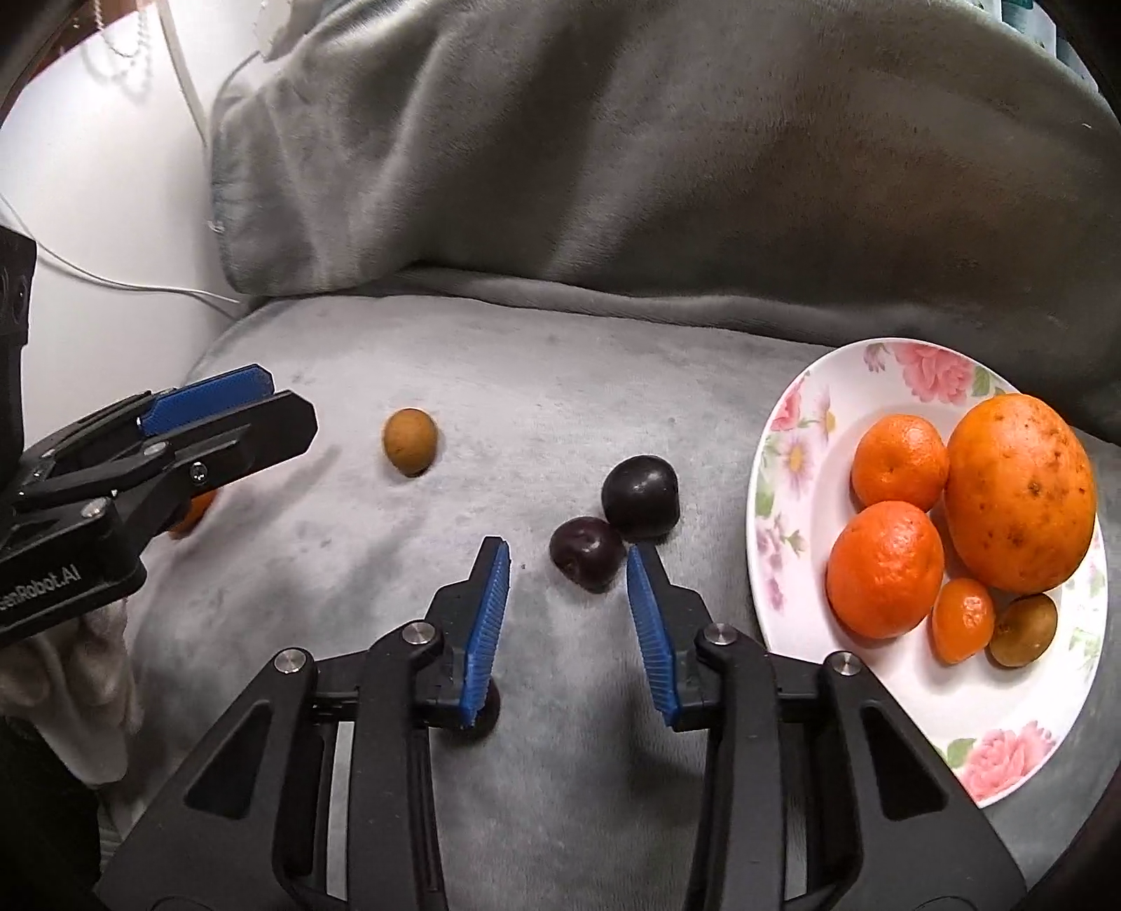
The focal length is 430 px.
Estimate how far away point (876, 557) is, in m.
0.091
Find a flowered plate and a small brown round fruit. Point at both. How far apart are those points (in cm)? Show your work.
Flowered plate: pixel (799, 449), depth: about 12.6 cm
Small brown round fruit: pixel (410, 442), depth: about 16.8 cm
Offset across the image: about 13.9 cm
Depth offset = 16.8 - 12.6 = 4.2 cm
Straight-line distance = sqrt(offset across the image^2 + depth offset^2) = sqrt(13.9^2 + 4.2^2) = 14.5 cm
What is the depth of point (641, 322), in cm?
21.2
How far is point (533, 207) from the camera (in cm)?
20.5
